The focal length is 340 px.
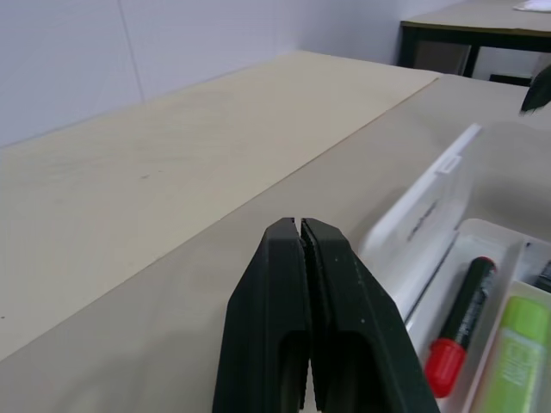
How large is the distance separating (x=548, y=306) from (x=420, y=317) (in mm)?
82

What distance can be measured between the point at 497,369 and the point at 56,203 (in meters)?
0.422

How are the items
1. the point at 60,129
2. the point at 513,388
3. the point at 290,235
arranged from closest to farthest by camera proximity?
1. the point at 290,235
2. the point at 513,388
3. the point at 60,129

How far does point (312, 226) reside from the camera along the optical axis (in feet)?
0.280

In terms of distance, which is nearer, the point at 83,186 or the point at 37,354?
the point at 37,354

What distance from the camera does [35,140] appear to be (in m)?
0.512

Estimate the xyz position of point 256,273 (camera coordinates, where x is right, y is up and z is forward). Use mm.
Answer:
(-4, -13, 70)

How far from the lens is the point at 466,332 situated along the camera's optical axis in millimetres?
207

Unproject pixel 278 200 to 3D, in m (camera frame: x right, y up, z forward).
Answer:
(0.003, 0.007, 0.361)

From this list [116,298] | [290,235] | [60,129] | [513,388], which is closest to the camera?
[290,235]

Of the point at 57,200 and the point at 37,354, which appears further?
the point at 57,200

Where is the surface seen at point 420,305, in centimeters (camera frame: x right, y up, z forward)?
(10.0, -6.7, 23.2)

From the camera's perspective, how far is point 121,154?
1.534ft

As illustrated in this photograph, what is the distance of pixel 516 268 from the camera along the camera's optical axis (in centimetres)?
24.5

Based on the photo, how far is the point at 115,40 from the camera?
0.560 meters

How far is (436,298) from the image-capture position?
238 millimetres

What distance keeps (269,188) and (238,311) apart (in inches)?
12.62

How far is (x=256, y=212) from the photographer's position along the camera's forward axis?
0.347m

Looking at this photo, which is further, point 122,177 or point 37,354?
point 122,177

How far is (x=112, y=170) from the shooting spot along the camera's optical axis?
1.418 ft

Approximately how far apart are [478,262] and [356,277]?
0.225 meters

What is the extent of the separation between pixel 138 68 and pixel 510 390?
0.662 m

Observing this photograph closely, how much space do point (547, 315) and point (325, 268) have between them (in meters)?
0.226
